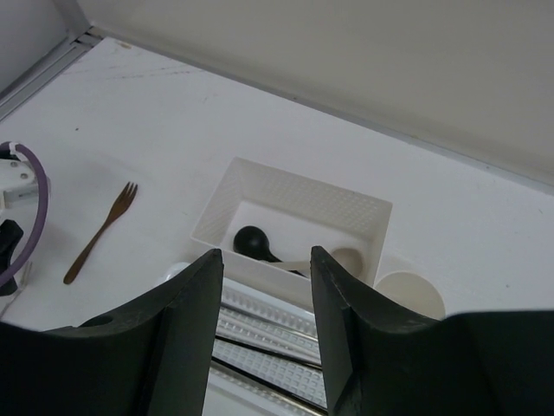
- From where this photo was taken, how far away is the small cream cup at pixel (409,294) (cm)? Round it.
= 38
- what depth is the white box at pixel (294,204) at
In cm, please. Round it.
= 46
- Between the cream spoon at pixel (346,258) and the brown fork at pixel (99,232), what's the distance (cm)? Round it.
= 34
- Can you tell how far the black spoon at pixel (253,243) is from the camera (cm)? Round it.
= 44
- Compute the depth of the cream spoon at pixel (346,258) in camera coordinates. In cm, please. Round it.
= 44
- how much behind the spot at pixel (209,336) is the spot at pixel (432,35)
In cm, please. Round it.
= 31
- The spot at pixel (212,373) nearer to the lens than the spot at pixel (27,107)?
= Yes.
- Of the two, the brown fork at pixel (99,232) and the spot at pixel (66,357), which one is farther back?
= brown fork at pixel (99,232)
